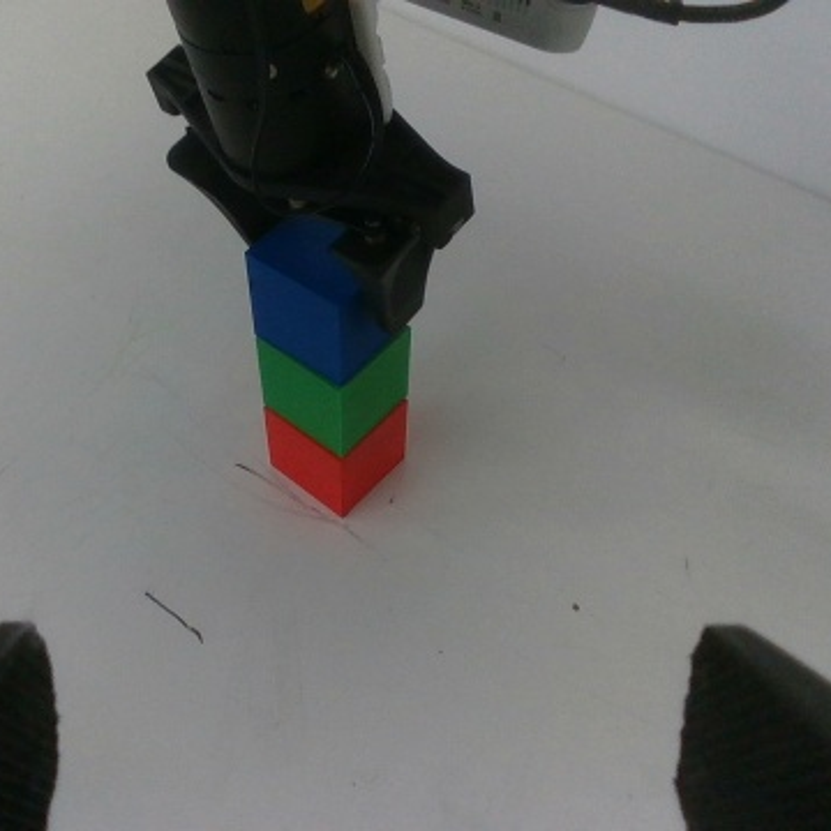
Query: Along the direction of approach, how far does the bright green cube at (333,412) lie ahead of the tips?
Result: 326 mm.
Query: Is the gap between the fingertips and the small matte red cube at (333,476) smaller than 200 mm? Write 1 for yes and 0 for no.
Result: 0
